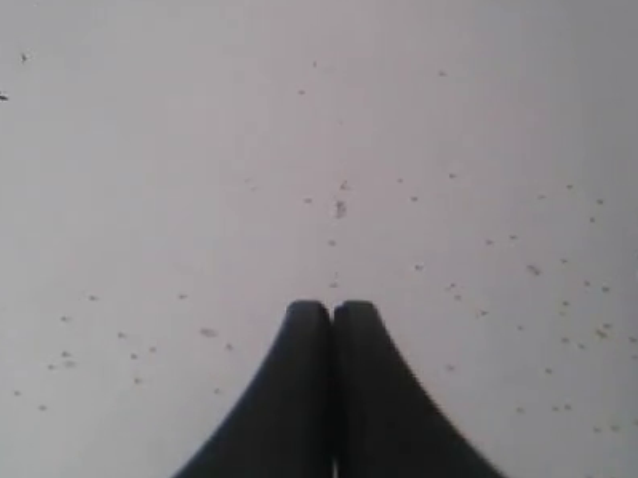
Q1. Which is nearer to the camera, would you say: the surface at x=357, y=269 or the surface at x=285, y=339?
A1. The surface at x=285, y=339

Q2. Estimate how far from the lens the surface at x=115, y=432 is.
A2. 27.4 cm

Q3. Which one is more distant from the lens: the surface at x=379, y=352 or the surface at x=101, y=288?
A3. The surface at x=101, y=288

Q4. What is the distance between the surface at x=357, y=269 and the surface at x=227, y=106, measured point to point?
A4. 7.5 cm

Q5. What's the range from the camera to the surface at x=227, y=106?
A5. 28.1 cm

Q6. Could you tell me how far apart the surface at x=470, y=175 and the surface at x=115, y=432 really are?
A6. 15.1 cm

